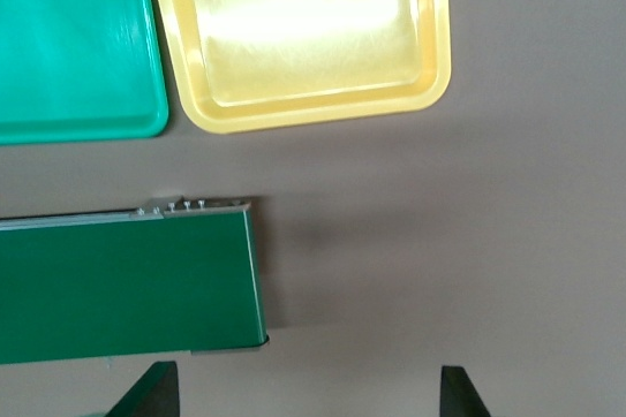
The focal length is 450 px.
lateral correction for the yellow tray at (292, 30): left
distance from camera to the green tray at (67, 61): 44.3 centimeters
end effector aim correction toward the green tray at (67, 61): 26.2 centimeters to the left; 17.9 centimeters up
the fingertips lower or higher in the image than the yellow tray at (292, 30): lower
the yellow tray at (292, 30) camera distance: 44.0 centimeters
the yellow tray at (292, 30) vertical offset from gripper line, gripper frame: 20.8 centimeters up
